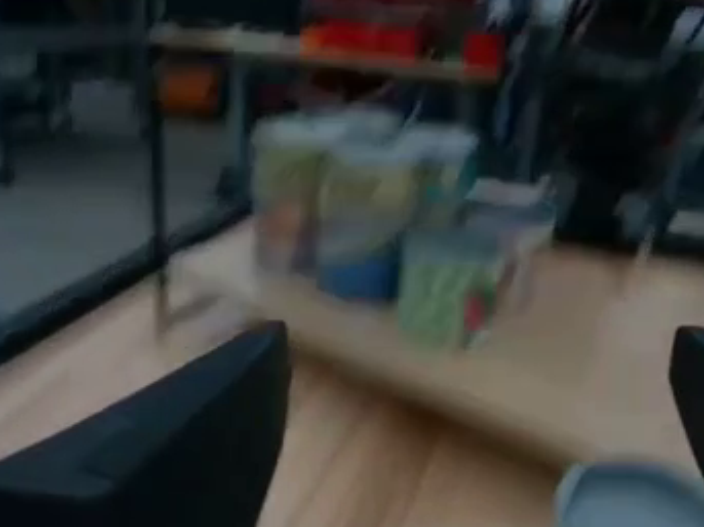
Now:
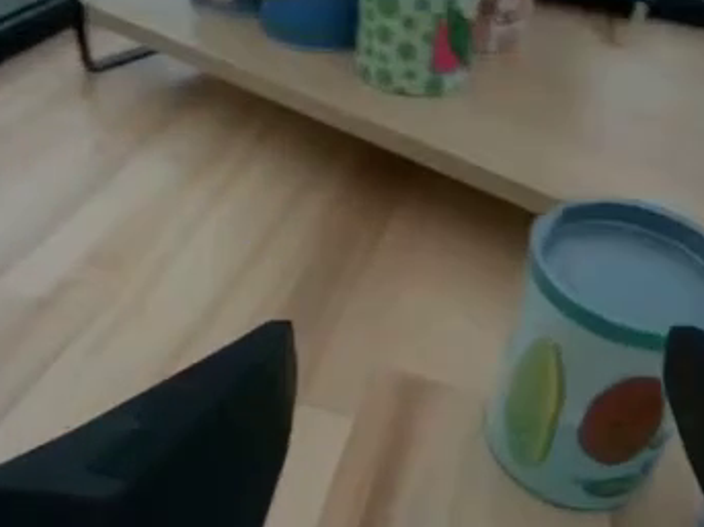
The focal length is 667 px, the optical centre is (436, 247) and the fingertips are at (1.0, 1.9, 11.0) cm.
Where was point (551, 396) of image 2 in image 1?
out of view
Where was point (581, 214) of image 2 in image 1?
[600, 475]
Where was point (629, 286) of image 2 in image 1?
out of view
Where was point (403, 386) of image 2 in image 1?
out of view
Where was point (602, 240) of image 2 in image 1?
[622, 498]
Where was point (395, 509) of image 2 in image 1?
out of view
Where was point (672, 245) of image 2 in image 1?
[683, 500]
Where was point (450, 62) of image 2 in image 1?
[478, 322]
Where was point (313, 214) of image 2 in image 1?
[358, 458]
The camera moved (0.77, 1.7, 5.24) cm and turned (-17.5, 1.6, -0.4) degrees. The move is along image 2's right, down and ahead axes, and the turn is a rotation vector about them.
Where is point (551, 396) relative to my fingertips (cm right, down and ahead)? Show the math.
In image 1: out of view, so can't triangulate
Depth by eye ≈ 19.9 cm
Right of the camera = (x − centre x) × depth / focal length = (551 − 436) × 19.9 / 667 = 3.4 cm
Down from the camera = (y − centre y) × depth / focal length = (396 − 247) × 19.9 / 667 = 4.4 cm
From the fingertips = (right, down, depth) − fingertips = (3.4, 4.4, 19.9) − (1.0, 1.9, 11.0) = (2.4, 2.5, 8.9) cm
Between the fingers? no
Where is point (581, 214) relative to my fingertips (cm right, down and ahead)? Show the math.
In image 1: (600, 475)
Lens distortion: small
With the camera's turn undone = (600, 475) rotated by (17.5, -1.6, 0.4) degrees = (571, 263)
Parallax in y = 263 − 214 = 49 px
Pixels from centre = 263 − 247 = 16 px
Depth = (focal length × move down − pixels from centre × move ahead) / parallax = (667 × 1.7 − 16 × 5.24) / 49 = (1133.9 − 83.84) / 49 = 1050.06 / 49 = 21.4 cm
Right of the camera = (x − centre x) × depth / focal length = (581 − 436) × 21.4 / 667 = 4.7 cm
Down from the camera = (y − centre y) × depth / focal length = (214 − 247) × 21.4 / 667 = -1.1 cm
From the fingertips = (right, down, depth) − fingertips = (4.7, -1.1, 21.4) − (1.0, 1.9, 11.0) = (3.7, -3.0, 10.4) cm
Between the fingers? no
